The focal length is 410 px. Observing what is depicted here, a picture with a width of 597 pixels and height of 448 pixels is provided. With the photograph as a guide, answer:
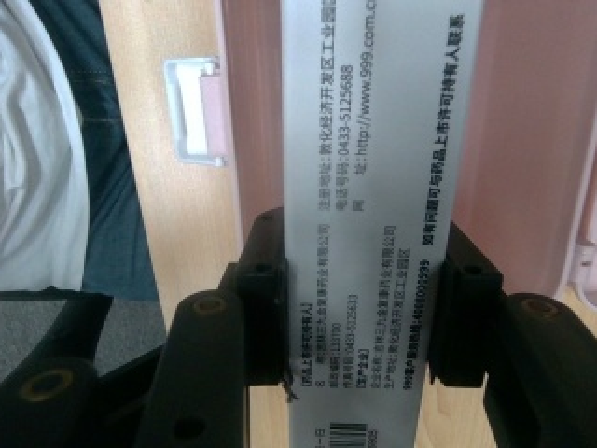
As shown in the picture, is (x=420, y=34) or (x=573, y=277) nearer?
(x=420, y=34)

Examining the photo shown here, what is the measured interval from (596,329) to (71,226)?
47.5 centimetres

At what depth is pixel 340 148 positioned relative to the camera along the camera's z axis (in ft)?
0.232

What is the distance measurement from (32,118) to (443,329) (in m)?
0.307

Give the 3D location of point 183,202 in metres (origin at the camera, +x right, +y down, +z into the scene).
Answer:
(-0.086, -0.016, 0.307)

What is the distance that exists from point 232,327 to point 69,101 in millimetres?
287

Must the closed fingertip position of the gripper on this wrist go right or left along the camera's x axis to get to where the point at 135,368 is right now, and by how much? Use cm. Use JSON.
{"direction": "left", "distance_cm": 3.9}

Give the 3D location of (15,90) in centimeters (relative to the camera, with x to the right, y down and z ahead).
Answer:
(-18.7, -8.9, 27.2)

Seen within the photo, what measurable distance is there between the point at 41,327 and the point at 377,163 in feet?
4.049

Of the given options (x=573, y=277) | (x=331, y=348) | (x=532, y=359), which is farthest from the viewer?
(x=573, y=277)

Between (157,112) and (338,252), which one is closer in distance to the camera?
(338,252)

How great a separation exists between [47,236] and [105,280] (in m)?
0.065

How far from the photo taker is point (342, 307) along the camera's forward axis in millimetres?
82

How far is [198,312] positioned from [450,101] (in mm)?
56

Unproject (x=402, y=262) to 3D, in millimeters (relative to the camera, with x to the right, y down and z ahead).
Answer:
(20, 7, 78)

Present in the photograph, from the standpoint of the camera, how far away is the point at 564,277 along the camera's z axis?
0.632 feet

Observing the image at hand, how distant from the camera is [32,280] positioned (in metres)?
0.373

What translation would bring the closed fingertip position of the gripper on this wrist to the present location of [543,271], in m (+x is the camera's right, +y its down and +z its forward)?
(0.115, 0.018, 0.093)

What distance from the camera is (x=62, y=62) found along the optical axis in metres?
0.301

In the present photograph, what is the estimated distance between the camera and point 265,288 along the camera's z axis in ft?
0.249

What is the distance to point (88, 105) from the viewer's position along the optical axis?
314 millimetres

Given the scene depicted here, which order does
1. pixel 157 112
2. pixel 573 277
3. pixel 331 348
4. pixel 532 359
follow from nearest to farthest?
pixel 532 359
pixel 331 348
pixel 573 277
pixel 157 112

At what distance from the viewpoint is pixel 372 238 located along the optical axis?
7.7 centimetres

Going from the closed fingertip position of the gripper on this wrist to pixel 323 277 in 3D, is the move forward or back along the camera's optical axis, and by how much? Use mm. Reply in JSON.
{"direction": "back", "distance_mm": 32}

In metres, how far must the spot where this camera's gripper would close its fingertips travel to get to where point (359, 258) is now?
0.034

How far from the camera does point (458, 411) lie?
0.396 meters

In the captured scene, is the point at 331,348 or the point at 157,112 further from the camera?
the point at 157,112
